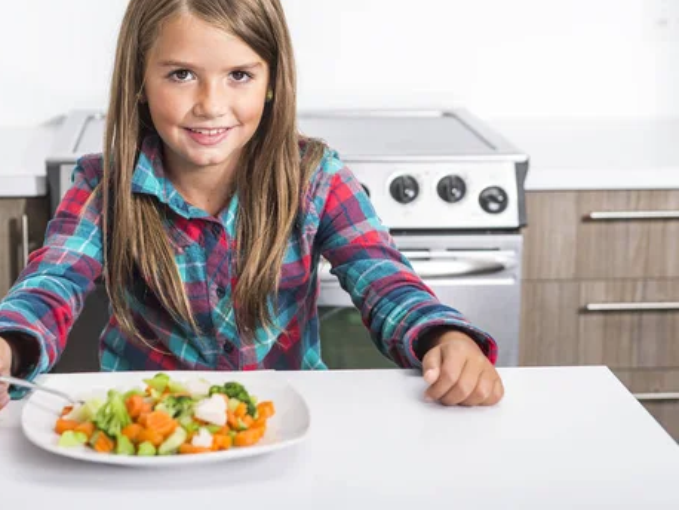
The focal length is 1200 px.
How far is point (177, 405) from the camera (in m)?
1.052
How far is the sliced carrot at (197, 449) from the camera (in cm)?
100.2
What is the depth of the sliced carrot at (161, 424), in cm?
101.2
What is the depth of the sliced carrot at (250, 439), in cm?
102.6
